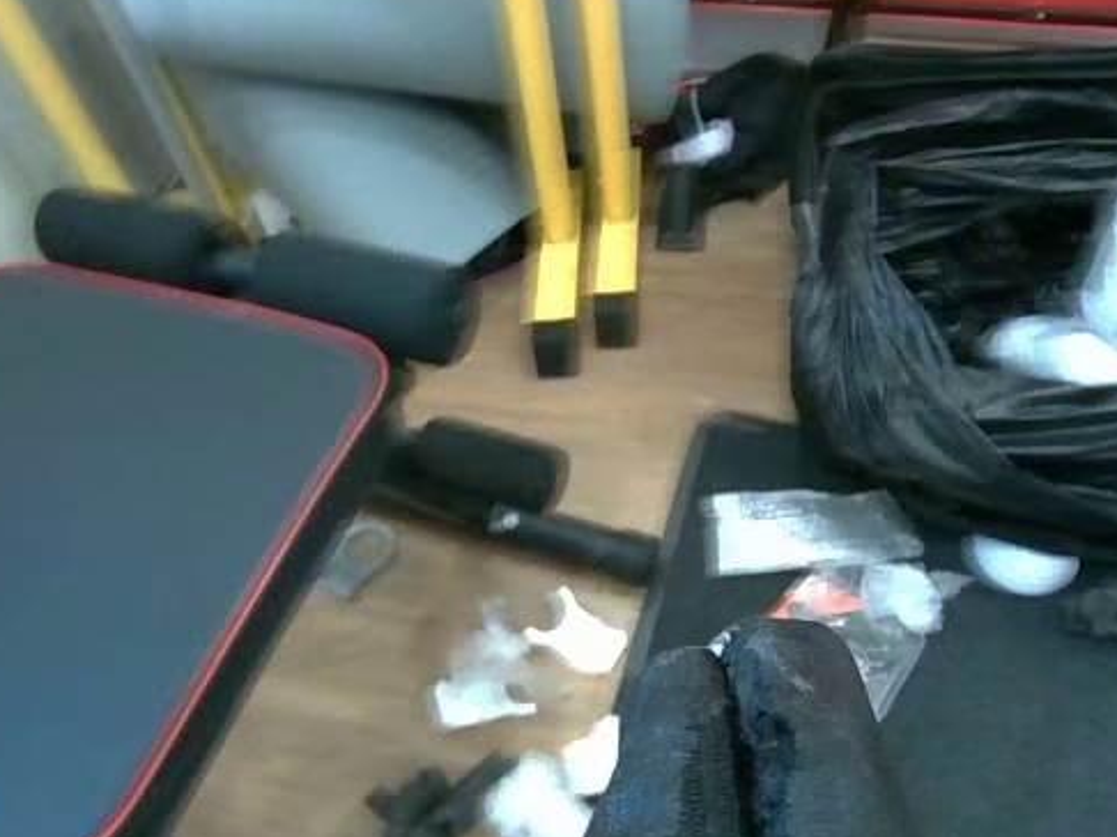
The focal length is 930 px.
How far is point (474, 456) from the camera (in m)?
0.69
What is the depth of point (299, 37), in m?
0.90
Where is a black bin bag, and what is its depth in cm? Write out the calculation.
Pixel: (954, 180)
Edges: (1081, 51), (1088, 554)
Apparent span = √((1088 − 1081)² + (554 − 51)²) = 503 px
Actual span ≈ 45.2 cm
Depth = focal length × actual span ÷ apparent span = 930 × 45.2 ÷ 503 = 83.6 cm
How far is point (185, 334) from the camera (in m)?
0.46
